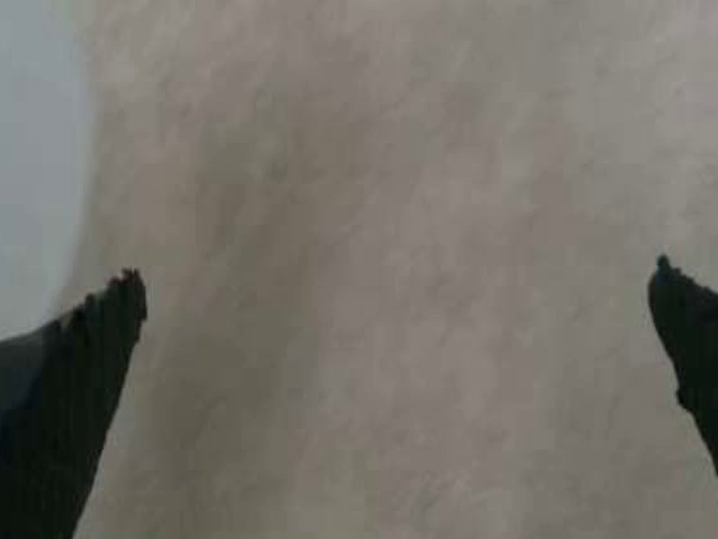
- the spot at pixel <489, 450> depth (centimeters): 42.9
- the spot at pixel <595, 477> compared to the spot at pixel <321, 185>, nearer: spot at pixel <595, 477>
- the spot at pixel <607, 116> distance from viewpoint (centimeters): 50.6
